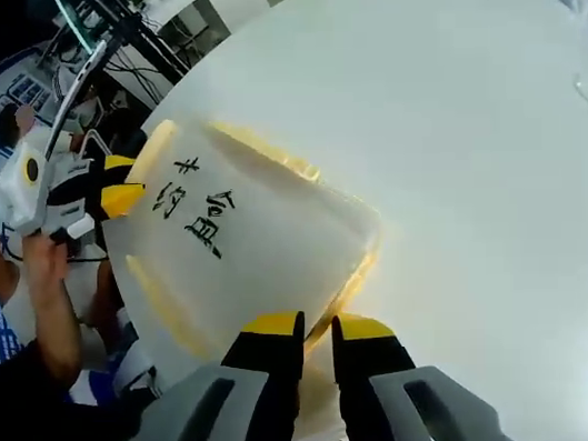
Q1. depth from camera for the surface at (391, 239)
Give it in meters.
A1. About 0.142 meters.

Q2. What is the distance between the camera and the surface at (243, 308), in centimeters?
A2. Looks like 16.4 centimeters.

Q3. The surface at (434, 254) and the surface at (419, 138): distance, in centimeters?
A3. ~8.6 centimeters

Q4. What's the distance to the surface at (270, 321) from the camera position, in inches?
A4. The surface at (270, 321) sits about 3.9 inches away.

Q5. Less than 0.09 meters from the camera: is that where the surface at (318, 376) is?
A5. No.

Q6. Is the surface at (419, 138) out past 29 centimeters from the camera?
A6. No.

